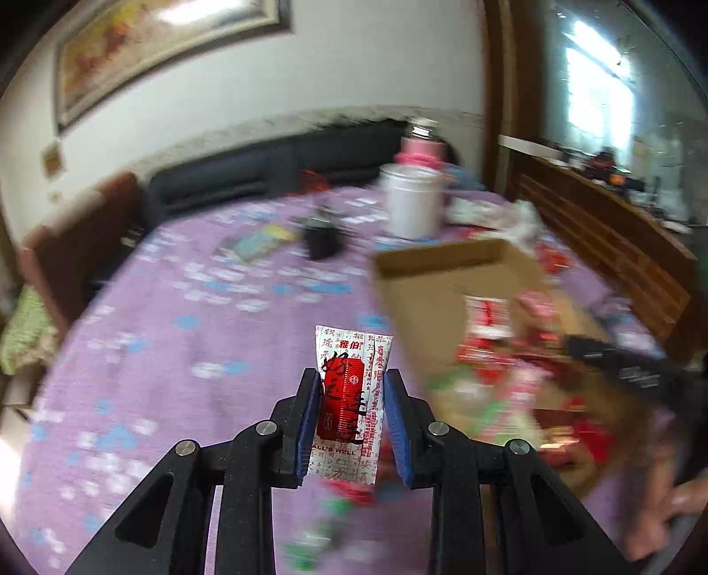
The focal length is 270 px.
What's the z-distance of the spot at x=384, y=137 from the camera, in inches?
~49.5 in
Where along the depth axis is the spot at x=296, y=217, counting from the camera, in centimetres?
~50.3 cm
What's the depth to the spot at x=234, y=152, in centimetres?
~120.9 cm
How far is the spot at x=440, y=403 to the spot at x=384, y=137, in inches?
~57.2 in
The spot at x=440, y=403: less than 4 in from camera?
No
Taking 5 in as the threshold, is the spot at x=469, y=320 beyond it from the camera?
Yes
